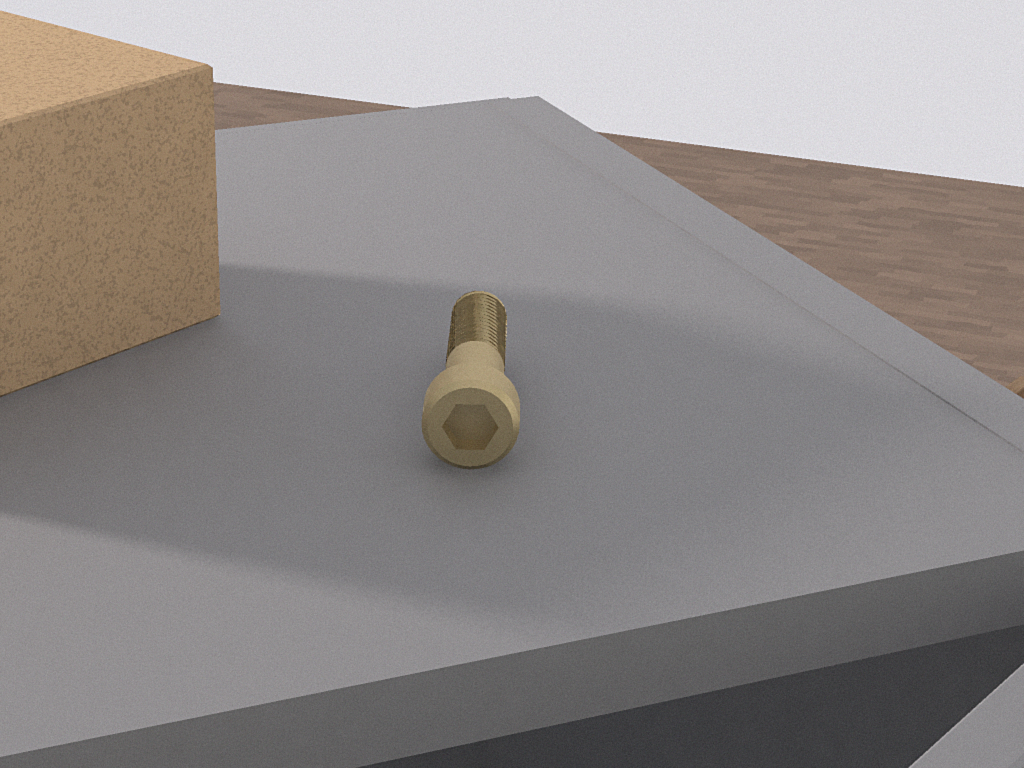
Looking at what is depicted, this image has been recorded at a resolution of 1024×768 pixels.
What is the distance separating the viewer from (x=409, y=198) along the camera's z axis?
650 mm

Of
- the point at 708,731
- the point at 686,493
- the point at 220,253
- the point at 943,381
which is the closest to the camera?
the point at 686,493

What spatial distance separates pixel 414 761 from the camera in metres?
0.797

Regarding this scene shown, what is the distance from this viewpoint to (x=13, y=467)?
497 mm

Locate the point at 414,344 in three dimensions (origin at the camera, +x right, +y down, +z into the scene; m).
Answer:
(-0.021, -0.008, 0.559)

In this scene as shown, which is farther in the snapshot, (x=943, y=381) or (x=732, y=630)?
(x=943, y=381)

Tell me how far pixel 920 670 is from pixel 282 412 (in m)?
0.148

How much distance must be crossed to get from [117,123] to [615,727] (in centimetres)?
25.4

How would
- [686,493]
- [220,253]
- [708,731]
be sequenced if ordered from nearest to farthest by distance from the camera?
[686,493] < [220,253] < [708,731]

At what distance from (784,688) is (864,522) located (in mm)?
144

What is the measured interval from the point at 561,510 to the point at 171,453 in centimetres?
7.8

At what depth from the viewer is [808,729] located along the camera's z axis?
60.8cm

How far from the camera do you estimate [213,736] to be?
41.3cm

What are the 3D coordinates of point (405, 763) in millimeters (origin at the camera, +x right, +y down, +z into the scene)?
(-32, 115, 796)

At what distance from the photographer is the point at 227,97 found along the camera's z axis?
5.604 meters

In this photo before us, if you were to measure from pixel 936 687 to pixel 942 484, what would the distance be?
2.87 inches

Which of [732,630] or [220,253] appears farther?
[220,253]

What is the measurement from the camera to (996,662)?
20.86 inches

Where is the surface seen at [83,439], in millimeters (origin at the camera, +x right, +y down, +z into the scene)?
(-83, 11, 510)

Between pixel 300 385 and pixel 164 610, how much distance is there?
0.102m

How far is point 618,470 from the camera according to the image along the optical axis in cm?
50.0

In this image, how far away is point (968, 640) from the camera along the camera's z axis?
53.8 cm

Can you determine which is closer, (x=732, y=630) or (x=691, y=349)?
(x=732, y=630)
